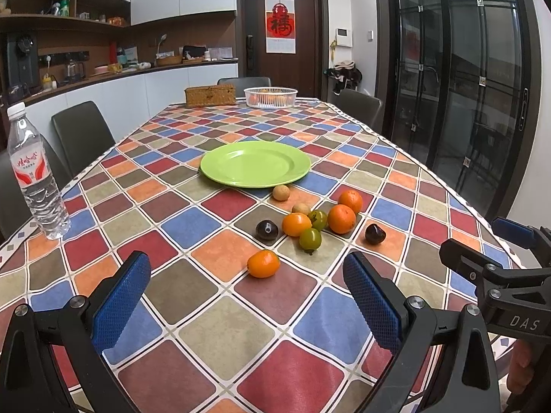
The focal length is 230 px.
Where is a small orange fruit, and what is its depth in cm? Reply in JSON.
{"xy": [263, 265], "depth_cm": 23.4}
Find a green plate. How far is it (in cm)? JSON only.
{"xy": [250, 163], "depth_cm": 49.2}
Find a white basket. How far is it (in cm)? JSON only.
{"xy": [269, 98], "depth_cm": 101.9}
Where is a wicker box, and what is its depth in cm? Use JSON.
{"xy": [203, 95], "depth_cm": 109.7}
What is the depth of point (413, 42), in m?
1.25
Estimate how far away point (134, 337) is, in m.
0.17
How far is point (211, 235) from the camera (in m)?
0.31
